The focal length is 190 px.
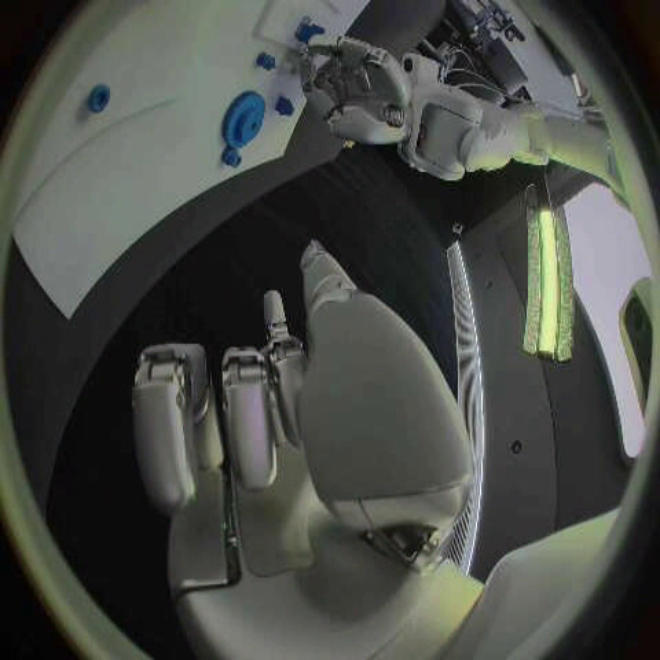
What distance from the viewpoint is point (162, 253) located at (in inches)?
7.73

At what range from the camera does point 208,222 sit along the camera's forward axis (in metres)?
0.264

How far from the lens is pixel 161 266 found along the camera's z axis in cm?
20.7

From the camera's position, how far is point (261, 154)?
9.86 inches
